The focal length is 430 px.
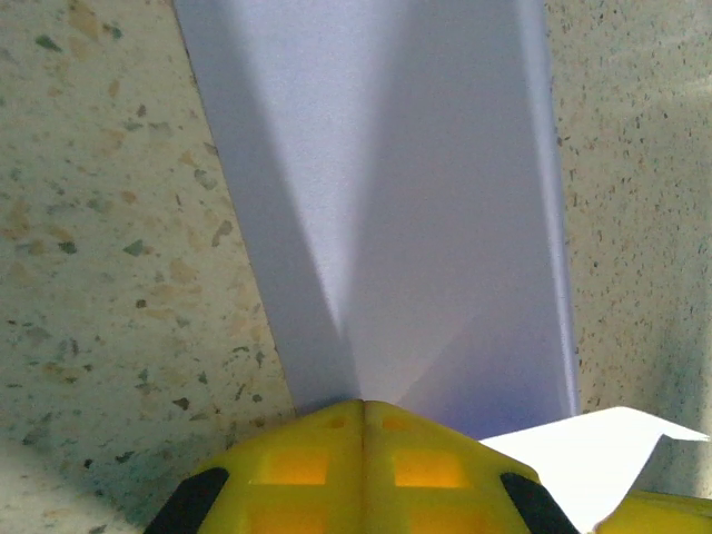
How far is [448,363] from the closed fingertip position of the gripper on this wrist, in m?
0.030

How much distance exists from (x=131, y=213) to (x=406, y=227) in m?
0.057

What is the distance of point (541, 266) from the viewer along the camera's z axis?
13.3 centimetres

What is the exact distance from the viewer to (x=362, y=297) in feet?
0.304

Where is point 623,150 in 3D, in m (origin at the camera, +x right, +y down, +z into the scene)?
(0.101, -0.044, 0.163)

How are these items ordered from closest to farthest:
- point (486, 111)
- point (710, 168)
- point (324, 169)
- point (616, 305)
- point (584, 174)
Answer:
point (324, 169) < point (486, 111) < point (584, 174) < point (616, 305) < point (710, 168)

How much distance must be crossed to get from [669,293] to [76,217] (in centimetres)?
23.3

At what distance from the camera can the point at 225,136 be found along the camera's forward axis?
2.90 inches

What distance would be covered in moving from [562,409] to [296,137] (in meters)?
0.127

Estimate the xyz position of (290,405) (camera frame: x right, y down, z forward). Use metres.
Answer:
(-0.013, 0.027, 0.085)

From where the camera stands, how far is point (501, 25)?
115 mm

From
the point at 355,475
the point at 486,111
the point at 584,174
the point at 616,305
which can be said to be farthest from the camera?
the point at 616,305

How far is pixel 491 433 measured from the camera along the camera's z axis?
0.123m

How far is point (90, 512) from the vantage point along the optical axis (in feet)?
0.214

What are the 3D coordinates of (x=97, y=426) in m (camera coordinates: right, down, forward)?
(-0.039, 0.024, 0.065)

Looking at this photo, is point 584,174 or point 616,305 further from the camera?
point 616,305

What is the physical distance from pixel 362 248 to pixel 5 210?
2.34 inches

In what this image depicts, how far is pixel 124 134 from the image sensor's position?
65 millimetres

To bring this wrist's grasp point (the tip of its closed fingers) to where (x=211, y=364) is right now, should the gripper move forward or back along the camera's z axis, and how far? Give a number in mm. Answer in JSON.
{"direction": "back", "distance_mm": 18}

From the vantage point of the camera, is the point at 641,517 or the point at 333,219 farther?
the point at 641,517

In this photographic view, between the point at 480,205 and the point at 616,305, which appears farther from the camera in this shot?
the point at 616,305

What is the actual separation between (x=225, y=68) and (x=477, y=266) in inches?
3.01

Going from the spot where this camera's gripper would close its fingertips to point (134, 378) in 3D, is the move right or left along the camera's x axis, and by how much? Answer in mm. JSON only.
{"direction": "left", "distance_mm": 36}

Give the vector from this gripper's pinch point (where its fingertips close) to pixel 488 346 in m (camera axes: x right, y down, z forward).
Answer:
(0.036, -0.012, 0.027)

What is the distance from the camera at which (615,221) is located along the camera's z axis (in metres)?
0.162

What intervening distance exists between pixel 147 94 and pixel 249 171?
20mm

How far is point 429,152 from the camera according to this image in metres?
0.102
